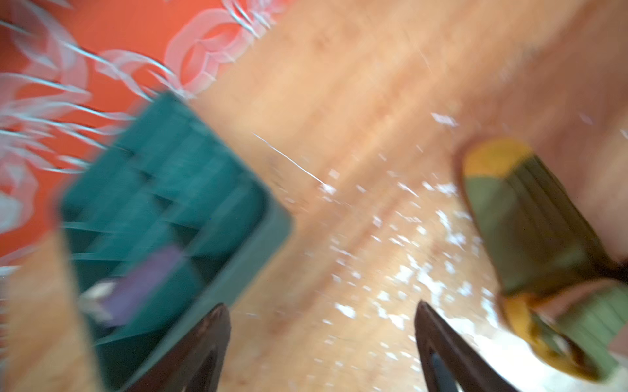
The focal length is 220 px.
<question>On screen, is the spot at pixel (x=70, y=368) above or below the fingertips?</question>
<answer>Below</answer>
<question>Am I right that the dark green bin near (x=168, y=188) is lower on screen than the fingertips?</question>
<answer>No</answer>
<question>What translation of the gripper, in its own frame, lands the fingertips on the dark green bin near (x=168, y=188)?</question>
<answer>Left 21.0 cm; down 5.2 cm; forward 22.2 cm</answer>
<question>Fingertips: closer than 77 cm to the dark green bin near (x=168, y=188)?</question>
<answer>Yes</answer>
